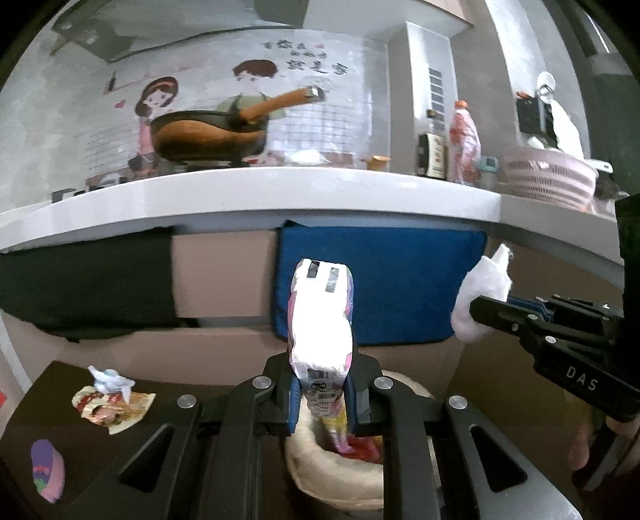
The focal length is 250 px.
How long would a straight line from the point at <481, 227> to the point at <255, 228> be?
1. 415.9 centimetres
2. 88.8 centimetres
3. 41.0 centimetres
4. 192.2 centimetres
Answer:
3. 41.0 centimetres
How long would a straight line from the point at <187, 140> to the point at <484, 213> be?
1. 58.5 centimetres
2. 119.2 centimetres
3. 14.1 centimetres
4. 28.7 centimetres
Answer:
1. 58.5 centimetres
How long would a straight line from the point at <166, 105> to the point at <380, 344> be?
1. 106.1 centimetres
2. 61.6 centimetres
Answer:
1. 106.1 centimetres
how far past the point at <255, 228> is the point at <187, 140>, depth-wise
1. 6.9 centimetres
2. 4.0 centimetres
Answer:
1. 6.9 centimetres
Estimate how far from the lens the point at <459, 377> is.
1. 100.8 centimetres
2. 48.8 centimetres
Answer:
2. 48.8 centimetres
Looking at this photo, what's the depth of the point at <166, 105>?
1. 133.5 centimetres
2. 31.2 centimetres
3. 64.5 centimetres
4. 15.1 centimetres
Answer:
3. 64.5 centimetres
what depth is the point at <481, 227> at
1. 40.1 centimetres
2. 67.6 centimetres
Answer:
1. 40.1 centimetres
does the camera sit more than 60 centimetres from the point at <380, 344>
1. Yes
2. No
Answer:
2. No
